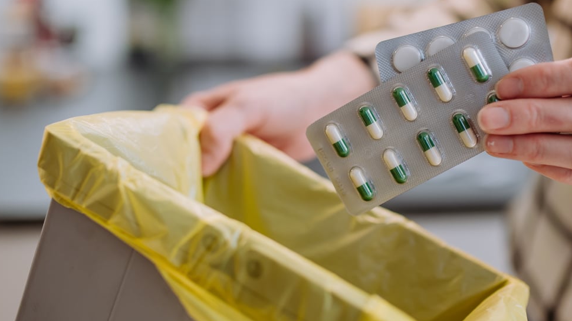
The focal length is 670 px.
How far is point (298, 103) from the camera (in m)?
0.43
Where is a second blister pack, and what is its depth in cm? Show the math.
Location: (497, 26)
Opposite edges: (375, 55), (547, 29)
Span in pixels = √((547 - 375)² + (55 - 29)²) = 174 px
Actual span ≈ 7.8 cm
Distance from the camera = focal length · actual span / span in pixels = 670 · 7.8 / 174 = 30.0 cm
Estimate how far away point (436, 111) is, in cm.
30.5
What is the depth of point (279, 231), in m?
0.36
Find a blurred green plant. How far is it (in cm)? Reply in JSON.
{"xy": [157, 0], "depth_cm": 134.4}
